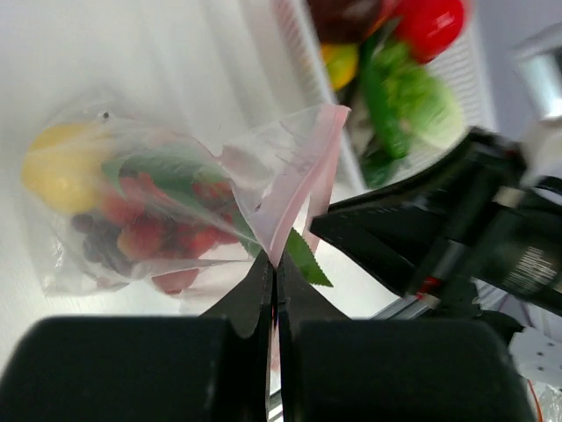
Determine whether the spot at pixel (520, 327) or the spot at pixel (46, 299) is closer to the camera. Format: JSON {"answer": "spot at pixel (46, 299)"}
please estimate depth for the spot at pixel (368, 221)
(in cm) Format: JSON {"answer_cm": 21.6}
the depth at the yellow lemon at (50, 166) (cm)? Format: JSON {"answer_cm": 31.8}
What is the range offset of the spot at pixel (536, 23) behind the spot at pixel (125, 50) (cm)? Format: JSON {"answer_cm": 21.1}
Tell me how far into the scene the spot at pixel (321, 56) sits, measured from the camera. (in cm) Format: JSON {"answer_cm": 39.4}
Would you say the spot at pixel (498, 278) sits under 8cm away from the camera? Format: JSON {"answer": false}
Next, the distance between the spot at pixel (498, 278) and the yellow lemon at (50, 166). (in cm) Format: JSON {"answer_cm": 37.1}
